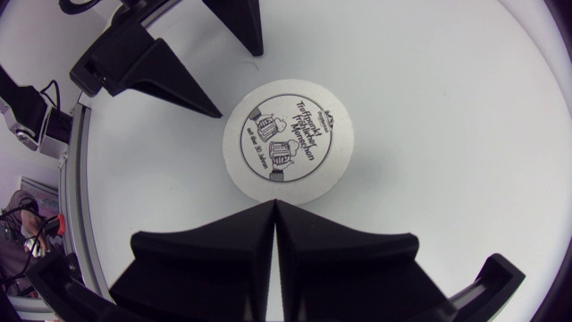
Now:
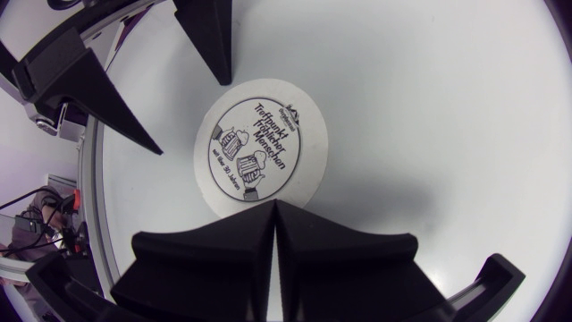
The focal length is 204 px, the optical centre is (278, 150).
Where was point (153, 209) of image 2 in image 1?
hidden
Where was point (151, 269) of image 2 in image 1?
on the gripper
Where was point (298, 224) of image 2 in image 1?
on the gripper
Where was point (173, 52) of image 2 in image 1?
hidden
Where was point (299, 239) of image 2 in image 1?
on the gripper
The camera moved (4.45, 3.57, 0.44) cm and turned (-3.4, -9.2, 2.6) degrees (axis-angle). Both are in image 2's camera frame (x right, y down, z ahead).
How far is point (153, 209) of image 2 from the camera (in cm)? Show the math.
Same point in image 1: hidden, so can't triangulate
Estimated depth: about 16.7 cm
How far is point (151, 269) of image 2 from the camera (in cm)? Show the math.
Same point in image 1: it moves with the camera, so can't triangulate
Estimated depth: about 4.4 cm
